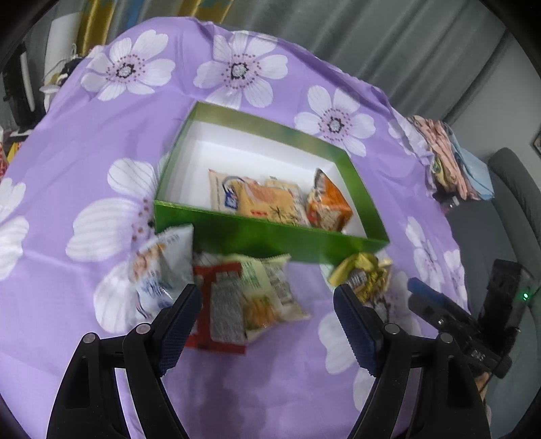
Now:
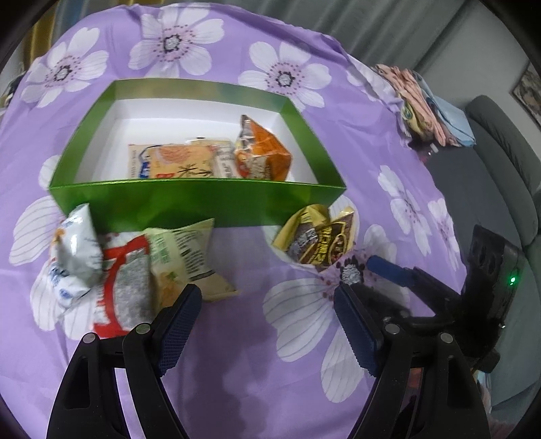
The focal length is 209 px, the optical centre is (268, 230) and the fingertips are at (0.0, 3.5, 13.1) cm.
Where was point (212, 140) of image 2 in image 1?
[283, 182]
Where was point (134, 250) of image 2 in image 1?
[223, 271]
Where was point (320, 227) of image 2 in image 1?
[368, 271]
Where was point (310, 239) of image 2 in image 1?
[362, 281]
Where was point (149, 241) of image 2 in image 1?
[240, 266]
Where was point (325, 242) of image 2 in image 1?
[371, 284]
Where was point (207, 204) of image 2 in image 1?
[289, 243]
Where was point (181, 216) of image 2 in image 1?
[266, 249]
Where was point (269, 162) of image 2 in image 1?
[340, 216]
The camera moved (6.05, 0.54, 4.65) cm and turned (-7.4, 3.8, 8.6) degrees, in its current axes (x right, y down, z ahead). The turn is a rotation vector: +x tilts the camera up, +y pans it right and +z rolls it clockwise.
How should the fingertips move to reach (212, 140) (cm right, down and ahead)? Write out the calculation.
Same point in image 1: (283, 182)
Lens distortion: too large to triangulate
Depth ~ 24.2 cm
Right of the camera ~ -7.1 cm
Down from the camera ~ -11.5 cm
Offset = (right, down, depth) - fingertips = (-7.1, -11.5, 24.2) - (0.0, 3.5, 13.1) = (-7.1, -15.0, 11.1) cm
Between the fingers? no
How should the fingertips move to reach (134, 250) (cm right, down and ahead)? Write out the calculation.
Same point in image 1: (223, 271)
Lens distortion: too large to triangulate
Depth ~ 14.2 cm
Right of the camera ~ -10.8 cm
Down from the camera ~ 1.6 cm
Offset = (right, down, depth) - fingertips = (-10.8, 1.6, 14.2) - (0.0, 3.5, 13.1) = (-10.8, -1.9, 1.1) cm
Between the fingers? no
